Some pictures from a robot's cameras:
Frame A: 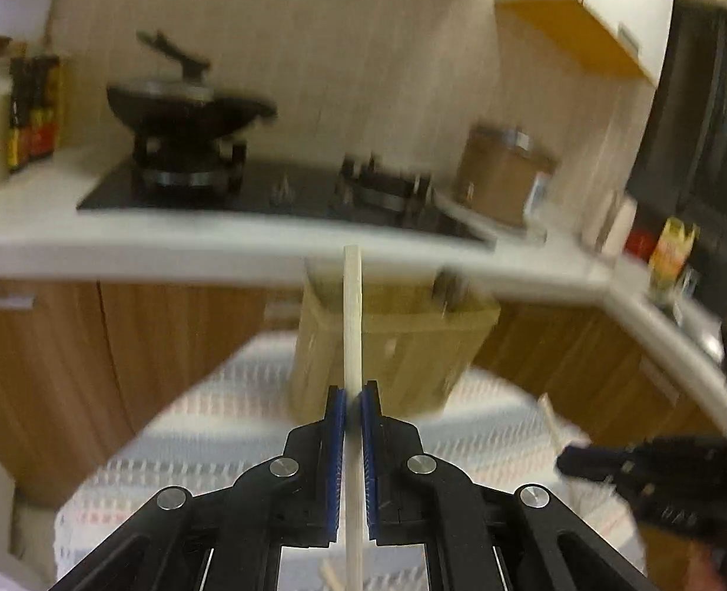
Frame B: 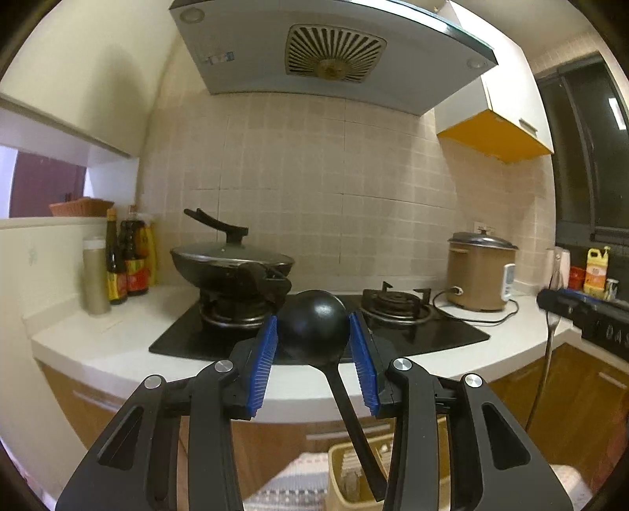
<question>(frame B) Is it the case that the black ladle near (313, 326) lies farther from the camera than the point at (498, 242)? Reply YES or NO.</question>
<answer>NO</answer>
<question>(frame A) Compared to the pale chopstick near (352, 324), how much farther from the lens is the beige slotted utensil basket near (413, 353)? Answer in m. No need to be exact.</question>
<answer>approx. 0.20 m</answer>
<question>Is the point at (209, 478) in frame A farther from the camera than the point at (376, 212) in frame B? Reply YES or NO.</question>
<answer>NO</answer>
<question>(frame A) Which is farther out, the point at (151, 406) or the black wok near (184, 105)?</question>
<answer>the point at (151, 406)</answer>
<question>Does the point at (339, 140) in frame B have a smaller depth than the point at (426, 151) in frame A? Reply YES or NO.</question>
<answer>YES</answer>
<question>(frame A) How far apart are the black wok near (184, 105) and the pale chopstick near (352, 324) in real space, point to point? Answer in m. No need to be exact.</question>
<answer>approx. 0.50 m</answer>
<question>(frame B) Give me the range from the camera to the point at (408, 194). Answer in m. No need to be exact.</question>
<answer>approx. 0.90 m</answer>
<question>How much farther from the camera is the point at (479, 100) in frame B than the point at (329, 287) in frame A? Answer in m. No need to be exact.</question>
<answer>0.24 m</answer>
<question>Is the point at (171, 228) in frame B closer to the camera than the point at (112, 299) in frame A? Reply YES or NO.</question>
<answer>NO</answer>
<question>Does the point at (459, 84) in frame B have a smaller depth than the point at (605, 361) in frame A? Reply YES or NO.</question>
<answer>YES</answer>
